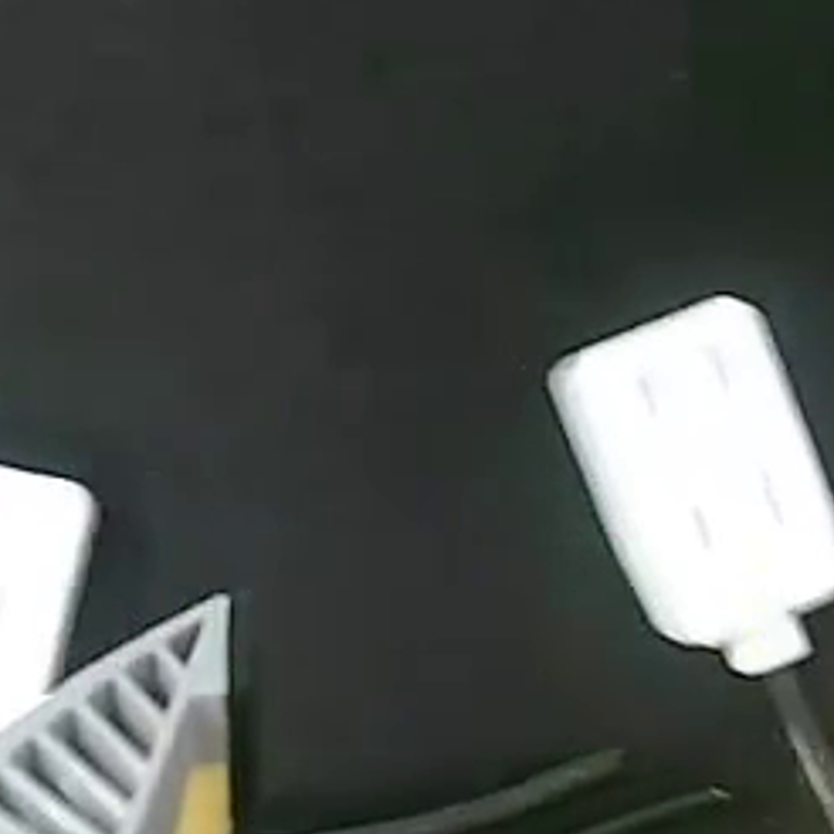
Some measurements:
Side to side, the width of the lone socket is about 0.035 meters.
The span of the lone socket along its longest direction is 0.059 meters.
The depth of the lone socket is 0.240 meters.
